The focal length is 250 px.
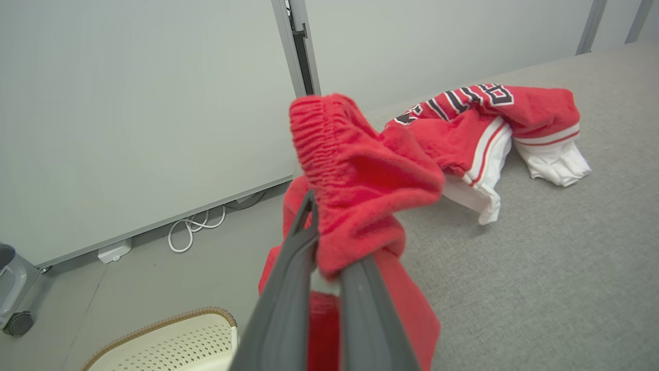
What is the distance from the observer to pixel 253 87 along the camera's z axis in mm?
665

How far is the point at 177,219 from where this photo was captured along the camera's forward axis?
81.1 centimetres

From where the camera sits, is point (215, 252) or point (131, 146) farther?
point (215, 252)

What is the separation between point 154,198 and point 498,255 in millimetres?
853

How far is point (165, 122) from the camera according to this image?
2.098 ft

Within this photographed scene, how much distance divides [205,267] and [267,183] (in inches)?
12.40

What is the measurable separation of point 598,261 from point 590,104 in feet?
0.950

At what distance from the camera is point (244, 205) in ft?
2.934

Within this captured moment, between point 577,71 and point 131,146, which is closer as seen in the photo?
point 577,71

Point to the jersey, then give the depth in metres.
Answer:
(489, 113), 0.234 metres

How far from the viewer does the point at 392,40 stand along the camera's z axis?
27.86 inches

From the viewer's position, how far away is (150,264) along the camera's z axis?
764 mm

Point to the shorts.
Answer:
(360,181)

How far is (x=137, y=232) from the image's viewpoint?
0.788m

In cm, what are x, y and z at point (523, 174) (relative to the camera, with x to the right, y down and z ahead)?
(21.9, -0.9, 27.4)

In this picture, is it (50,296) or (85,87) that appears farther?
(50,296)

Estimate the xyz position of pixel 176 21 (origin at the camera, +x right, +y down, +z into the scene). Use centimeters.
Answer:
(-33.0, -35.5, 53.5)

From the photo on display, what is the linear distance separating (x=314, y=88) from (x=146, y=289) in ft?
2.445

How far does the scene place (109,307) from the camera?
66.6cm
